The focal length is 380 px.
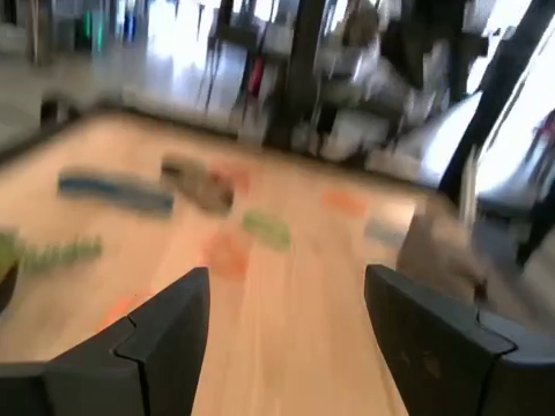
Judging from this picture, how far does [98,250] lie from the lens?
0.385 m

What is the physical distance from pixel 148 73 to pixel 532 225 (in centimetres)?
455.3

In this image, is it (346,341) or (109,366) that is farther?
(346,341)

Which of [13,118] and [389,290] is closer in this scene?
[389,290]

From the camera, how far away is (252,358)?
0.324 metres

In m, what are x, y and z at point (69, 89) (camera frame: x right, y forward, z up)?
(-1.966, 3.404, 1.123)

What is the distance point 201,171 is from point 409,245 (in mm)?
334

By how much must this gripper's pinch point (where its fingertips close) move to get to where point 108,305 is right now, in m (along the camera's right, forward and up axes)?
(-0.157, 0.220, -0.069)

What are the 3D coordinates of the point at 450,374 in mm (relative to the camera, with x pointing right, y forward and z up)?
(31, 70, -31)

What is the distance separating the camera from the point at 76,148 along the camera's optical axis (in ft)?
1.886

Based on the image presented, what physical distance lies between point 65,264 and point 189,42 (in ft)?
16.299

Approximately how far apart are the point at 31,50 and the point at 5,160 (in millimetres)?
4438

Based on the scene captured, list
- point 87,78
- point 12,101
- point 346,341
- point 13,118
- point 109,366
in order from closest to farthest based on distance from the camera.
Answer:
point 109,366, point 346,341, point 13,118, point 12,101, point 87,78

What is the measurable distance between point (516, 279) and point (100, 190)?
1.805ft

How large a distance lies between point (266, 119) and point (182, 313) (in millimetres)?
749

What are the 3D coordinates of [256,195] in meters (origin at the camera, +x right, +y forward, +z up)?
(-0.035, 0.591, 0.019)

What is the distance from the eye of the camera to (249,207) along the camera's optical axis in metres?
0.554

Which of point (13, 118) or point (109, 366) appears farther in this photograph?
point (13, 118)

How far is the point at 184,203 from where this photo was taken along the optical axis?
51.4cm

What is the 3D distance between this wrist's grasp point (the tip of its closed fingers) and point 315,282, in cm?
34.0

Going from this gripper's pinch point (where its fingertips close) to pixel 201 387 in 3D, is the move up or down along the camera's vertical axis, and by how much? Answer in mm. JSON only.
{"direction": "down", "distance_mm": 120}

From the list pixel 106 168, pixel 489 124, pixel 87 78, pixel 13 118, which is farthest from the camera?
pixel 87 78

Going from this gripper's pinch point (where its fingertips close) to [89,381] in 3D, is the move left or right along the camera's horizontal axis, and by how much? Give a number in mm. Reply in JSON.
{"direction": "left", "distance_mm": 24}

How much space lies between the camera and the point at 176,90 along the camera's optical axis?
13.264 feet

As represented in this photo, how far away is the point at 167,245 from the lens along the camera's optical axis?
1.401 ft

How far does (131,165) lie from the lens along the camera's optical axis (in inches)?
22.52

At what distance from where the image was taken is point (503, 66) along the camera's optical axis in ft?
2.218
